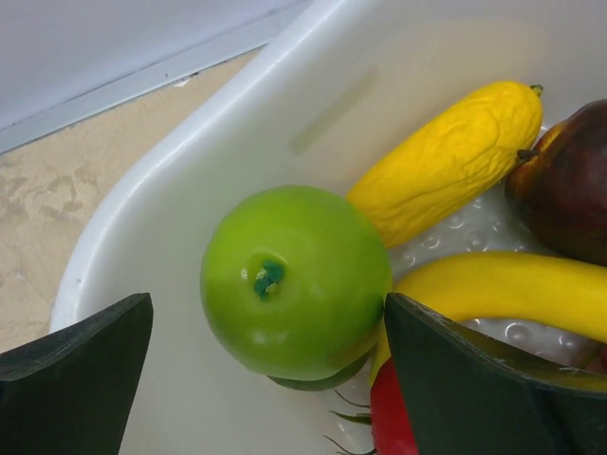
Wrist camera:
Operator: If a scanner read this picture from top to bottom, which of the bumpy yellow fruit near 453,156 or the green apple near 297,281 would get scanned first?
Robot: The bumpy yellow fruit
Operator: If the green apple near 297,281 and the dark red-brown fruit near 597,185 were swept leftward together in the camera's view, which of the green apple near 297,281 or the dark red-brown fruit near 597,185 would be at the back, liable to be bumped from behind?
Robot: The dark red-brown fruit
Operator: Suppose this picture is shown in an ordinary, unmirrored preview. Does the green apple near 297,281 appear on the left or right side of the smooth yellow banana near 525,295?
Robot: Left
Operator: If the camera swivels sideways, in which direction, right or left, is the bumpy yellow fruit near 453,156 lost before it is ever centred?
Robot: Left
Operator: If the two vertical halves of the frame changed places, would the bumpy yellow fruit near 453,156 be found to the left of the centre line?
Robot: Yes
